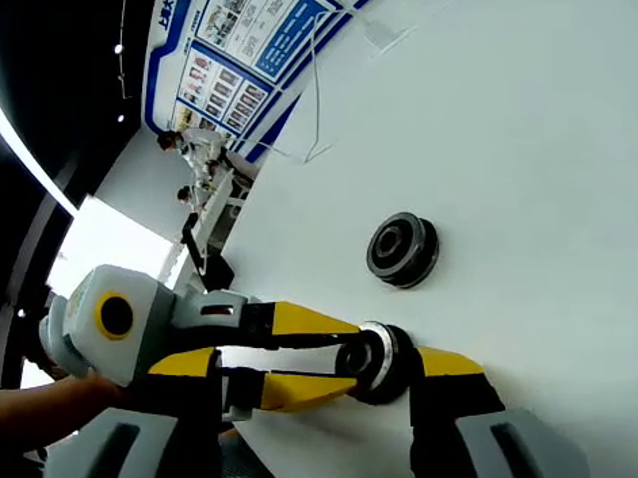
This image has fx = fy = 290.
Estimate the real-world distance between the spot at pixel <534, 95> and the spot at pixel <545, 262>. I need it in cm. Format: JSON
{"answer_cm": 10.9}
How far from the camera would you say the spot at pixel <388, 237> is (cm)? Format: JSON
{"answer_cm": 16.3}
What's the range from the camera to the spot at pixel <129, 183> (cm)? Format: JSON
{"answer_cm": 366.0}
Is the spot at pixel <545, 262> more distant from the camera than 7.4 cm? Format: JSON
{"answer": true}
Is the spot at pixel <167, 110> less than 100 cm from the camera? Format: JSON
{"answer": false}
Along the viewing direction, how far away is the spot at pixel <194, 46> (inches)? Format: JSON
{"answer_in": 87.7}
